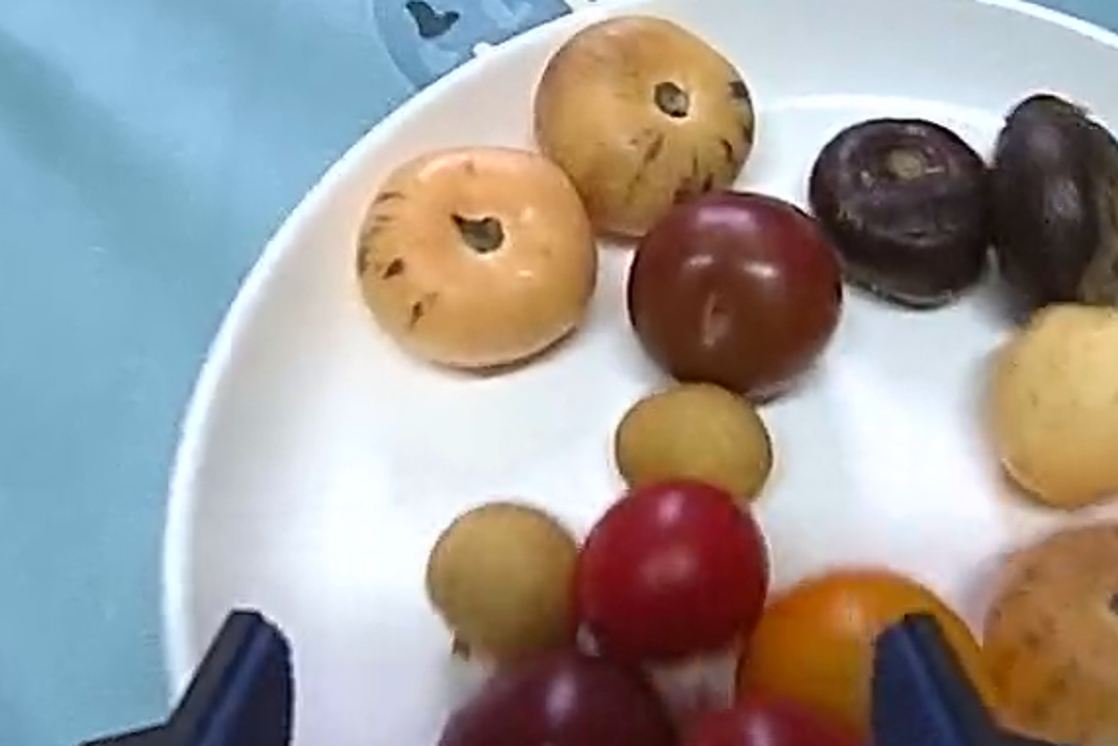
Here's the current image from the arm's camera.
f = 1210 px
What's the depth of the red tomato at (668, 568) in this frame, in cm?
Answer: Approximately 17.9 cm
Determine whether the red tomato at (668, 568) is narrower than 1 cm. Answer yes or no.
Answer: No
